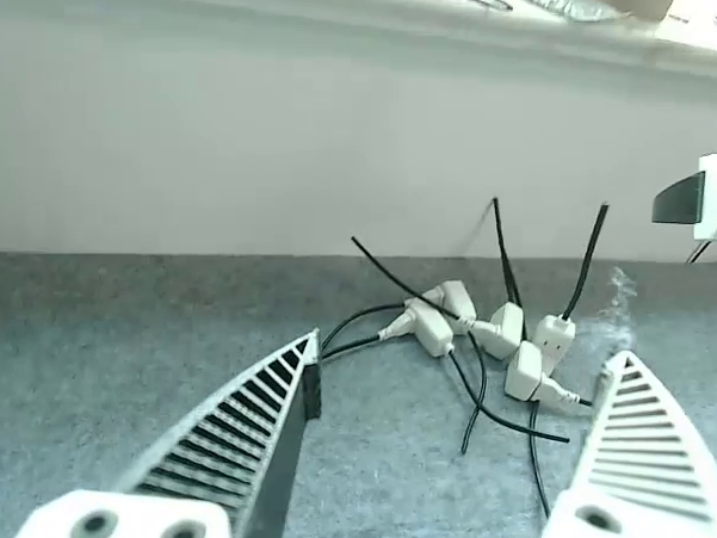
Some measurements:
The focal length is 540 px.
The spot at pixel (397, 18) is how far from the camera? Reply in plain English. Maybe 43.2 centimeters.
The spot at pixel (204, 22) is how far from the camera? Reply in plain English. Maybe 40.6 centimeters.
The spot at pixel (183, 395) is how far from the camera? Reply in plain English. Maybe 39.1 centimeters.
